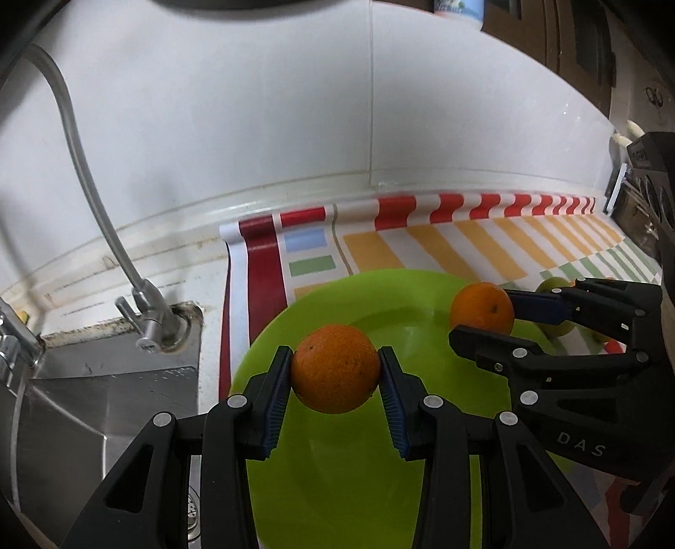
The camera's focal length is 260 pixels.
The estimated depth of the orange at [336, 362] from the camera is 10 cm.
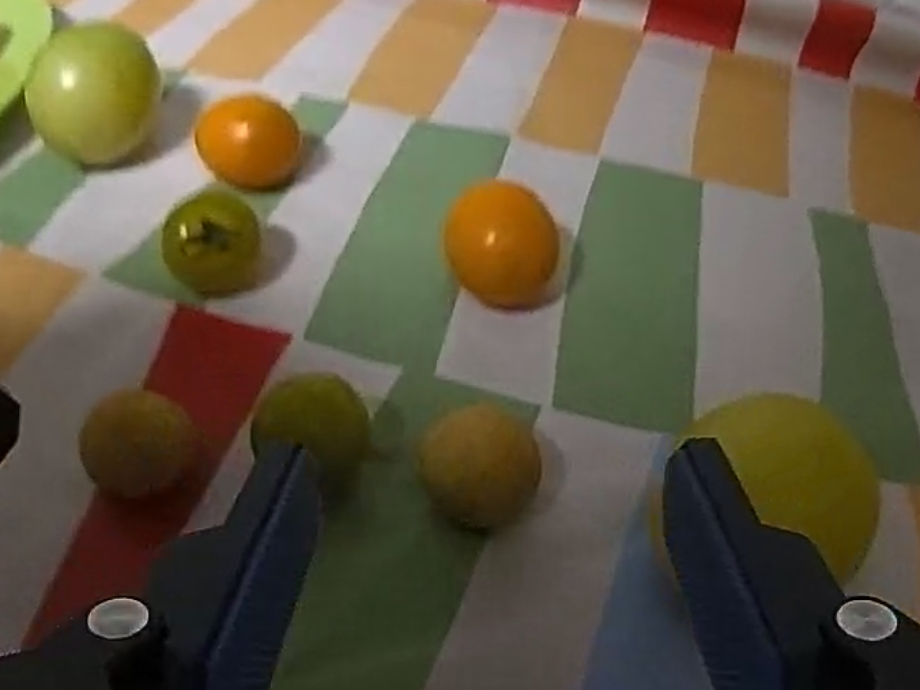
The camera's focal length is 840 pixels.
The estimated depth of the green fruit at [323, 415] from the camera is 18 cm.
